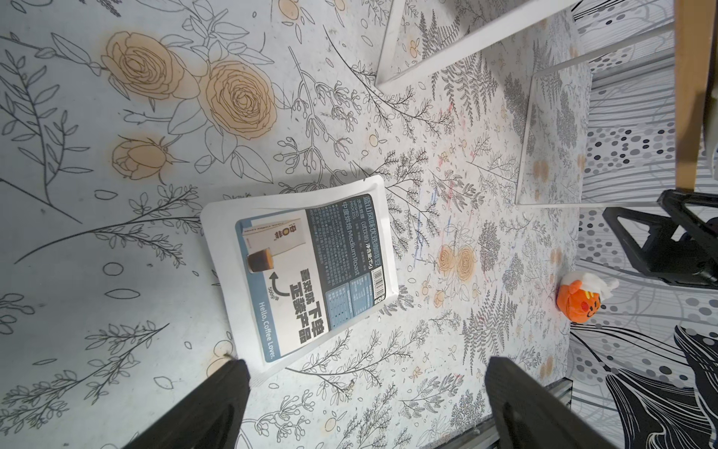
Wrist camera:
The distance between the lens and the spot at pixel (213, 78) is 13.4 cm.
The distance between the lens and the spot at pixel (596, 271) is 62.8 cm.
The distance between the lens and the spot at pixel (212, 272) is 13.7 cm.
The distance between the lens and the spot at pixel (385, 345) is 21.9 cm.
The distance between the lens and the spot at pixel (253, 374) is 14.4 cm.
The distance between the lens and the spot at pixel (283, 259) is 14.9 cm.
